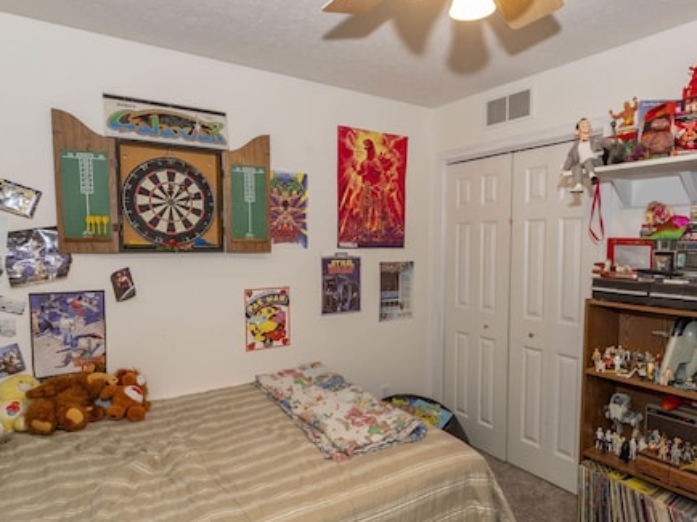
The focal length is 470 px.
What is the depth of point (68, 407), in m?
2.10
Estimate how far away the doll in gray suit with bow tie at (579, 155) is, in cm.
222.7
